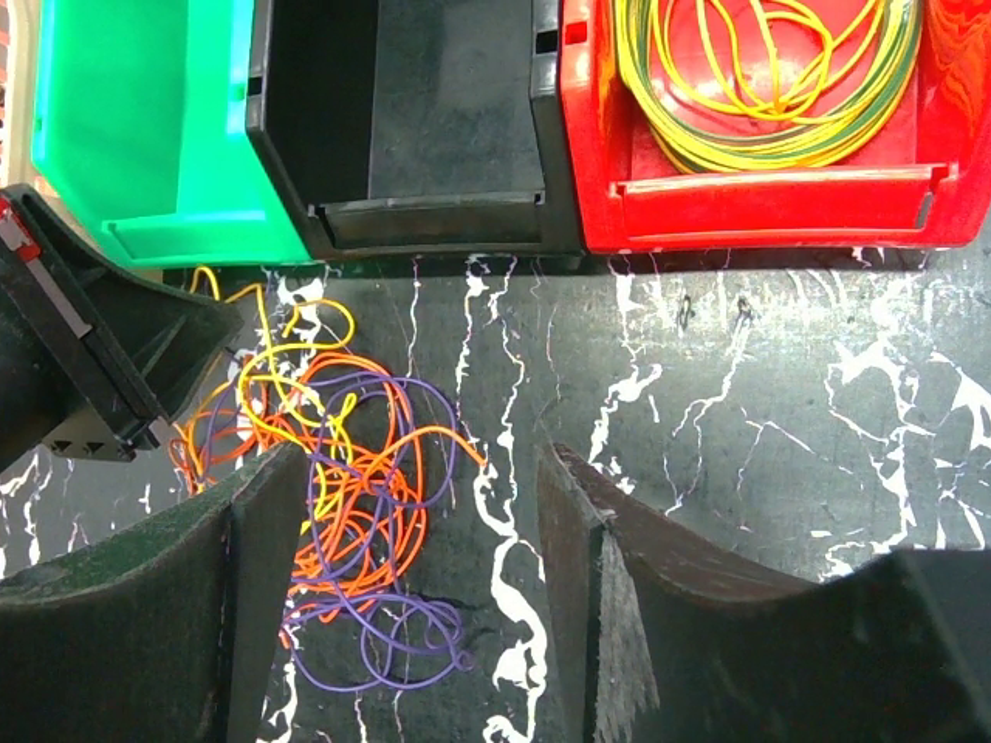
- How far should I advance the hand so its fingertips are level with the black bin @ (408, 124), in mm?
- 207 mm
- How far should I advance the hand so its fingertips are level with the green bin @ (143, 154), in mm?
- 229 mm
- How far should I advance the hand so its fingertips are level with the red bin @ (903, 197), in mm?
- 87 mm
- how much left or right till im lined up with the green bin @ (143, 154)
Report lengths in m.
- left by 0.148 m
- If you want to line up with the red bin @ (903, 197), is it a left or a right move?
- right
